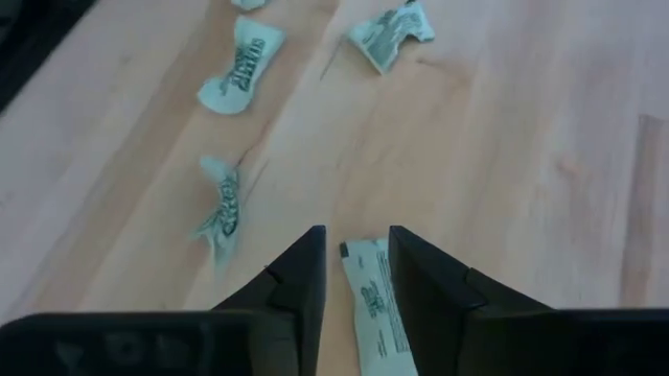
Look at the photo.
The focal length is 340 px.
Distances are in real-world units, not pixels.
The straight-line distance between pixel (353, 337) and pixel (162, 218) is 103 millimetres.
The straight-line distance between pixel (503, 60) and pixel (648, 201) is 100 millimetres.
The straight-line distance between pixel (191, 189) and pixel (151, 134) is 40 millimetres.
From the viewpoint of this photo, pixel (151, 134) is 175 millimetres away.
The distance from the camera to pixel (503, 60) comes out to 190 millimetres.
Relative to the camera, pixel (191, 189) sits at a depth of 165 millimetres.
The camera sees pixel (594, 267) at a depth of 151 millimetres.
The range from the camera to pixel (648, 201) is 161 millimetres.
